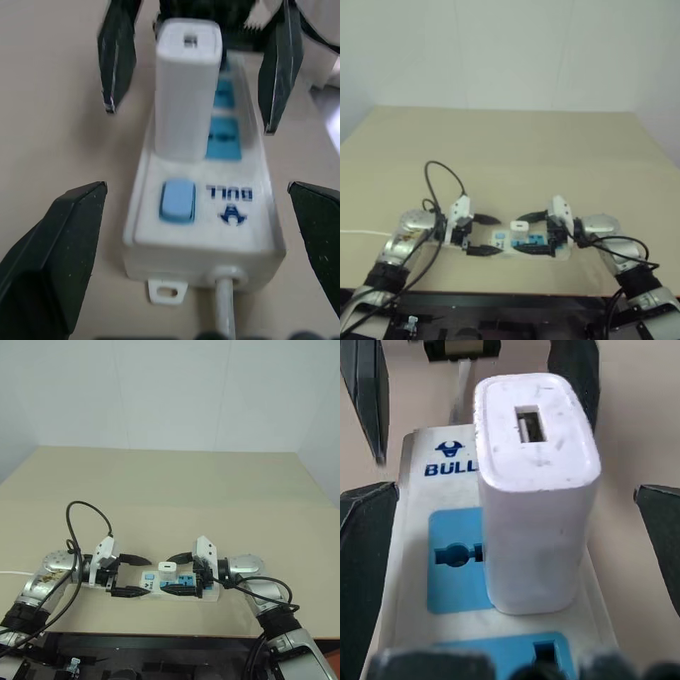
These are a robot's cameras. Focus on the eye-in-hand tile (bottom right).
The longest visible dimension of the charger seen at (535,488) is 5.7 centimetres.
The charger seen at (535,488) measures 2.2 centimetres across.
